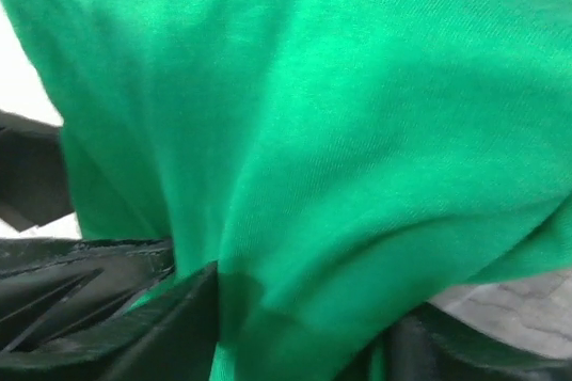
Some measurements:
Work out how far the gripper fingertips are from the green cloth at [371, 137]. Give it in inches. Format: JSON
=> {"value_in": 2.5}
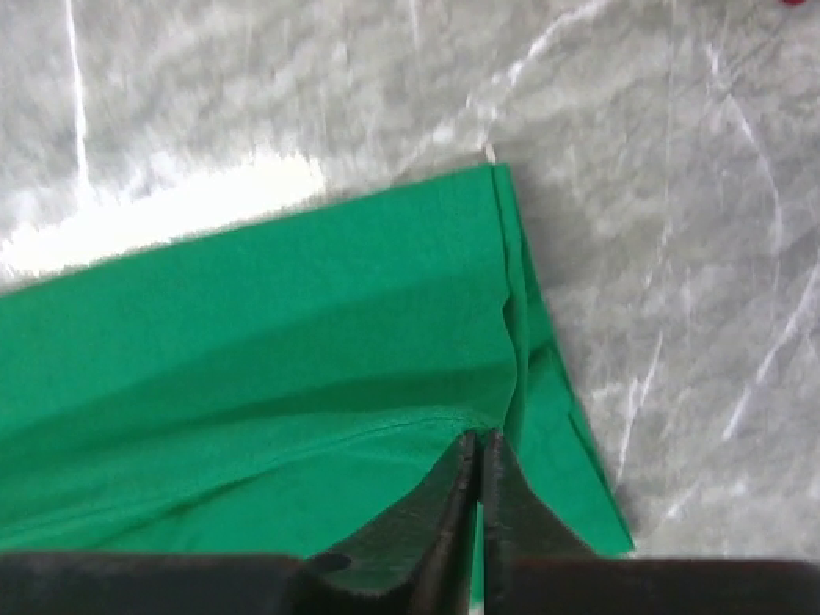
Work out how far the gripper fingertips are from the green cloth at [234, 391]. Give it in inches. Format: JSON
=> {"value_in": 6.0}
